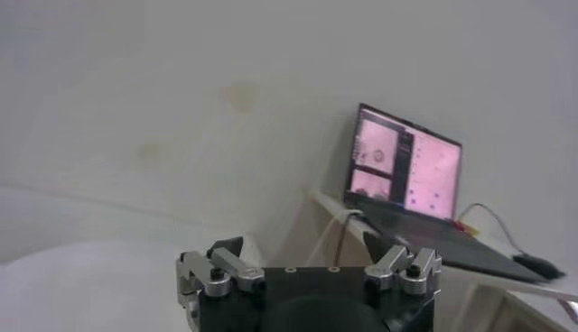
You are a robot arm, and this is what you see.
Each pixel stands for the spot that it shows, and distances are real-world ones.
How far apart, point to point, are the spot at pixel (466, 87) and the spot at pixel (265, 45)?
24 in
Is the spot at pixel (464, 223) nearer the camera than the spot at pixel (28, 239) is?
Nope
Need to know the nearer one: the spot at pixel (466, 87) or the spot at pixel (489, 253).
The spot at pixel (489, 253)
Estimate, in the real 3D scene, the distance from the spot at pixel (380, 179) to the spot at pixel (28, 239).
28 in
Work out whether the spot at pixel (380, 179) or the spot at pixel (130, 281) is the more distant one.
The spot at pixel (380, 179)
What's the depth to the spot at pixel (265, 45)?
27 in
